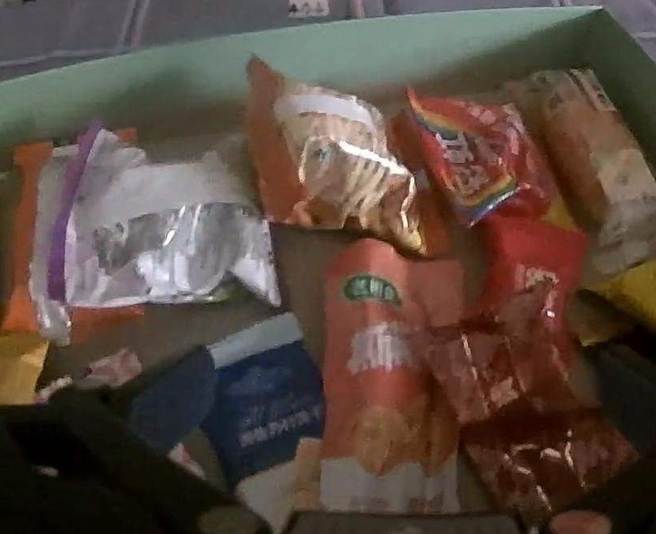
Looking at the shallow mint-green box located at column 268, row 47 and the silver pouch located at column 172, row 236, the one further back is the shallow mint-green box.
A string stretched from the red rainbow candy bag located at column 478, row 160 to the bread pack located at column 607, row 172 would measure 6.2 cm.
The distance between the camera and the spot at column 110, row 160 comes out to 24.2 cm.
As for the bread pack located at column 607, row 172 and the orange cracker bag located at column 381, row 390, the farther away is the bread pack.
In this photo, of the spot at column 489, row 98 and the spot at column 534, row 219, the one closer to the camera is the spot at column 534, row 219.
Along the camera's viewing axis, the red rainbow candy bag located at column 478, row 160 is 26.2 cm out.
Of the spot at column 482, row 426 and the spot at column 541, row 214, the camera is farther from the spot at column 541, row 214.
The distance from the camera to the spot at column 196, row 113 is 29.1 cm.
